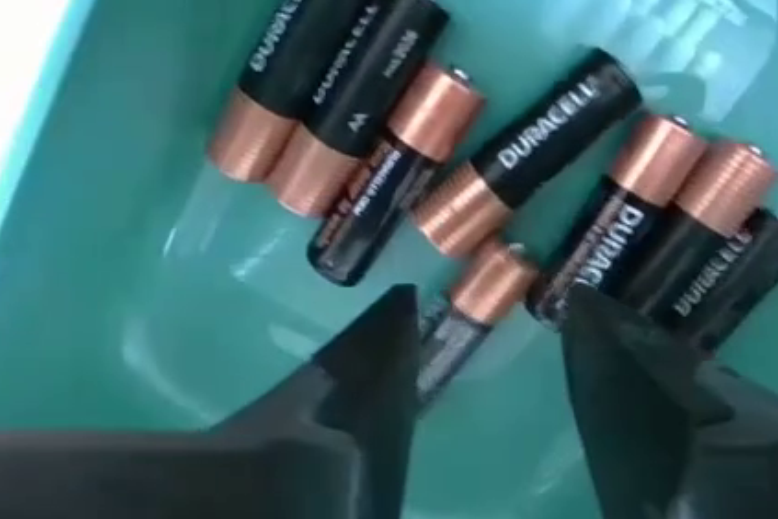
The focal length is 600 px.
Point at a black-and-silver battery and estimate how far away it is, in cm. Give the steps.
Pixel: (766, 249)
Endpoints: (711, 257), (759, 301)
Apparent size = sqrt((759 - 711)^2 + (301 - 257)^2) = 65 px
True size ≈ 1.4 cm
Distance from the camera = focal length * true size / apparent size = 600 * 1.4 / 65 = 12.9 cm
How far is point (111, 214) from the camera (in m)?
0.116
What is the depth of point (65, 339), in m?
0.127
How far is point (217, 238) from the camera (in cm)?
13.4
